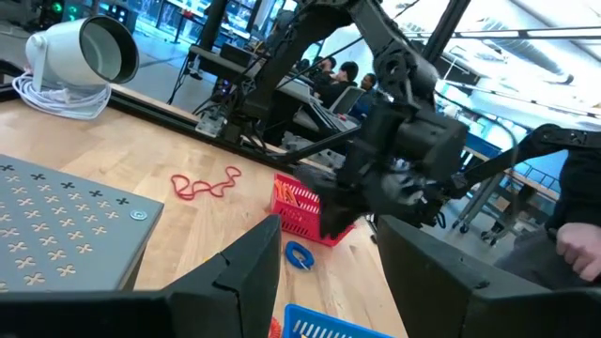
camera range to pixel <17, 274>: 12.8 cm
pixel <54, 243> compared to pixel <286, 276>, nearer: pixel <54, 243>
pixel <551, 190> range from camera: 329.5 cm
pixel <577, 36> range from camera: 301.8 cm
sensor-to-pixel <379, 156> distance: 39.6 cm
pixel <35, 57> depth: 51.0 cm
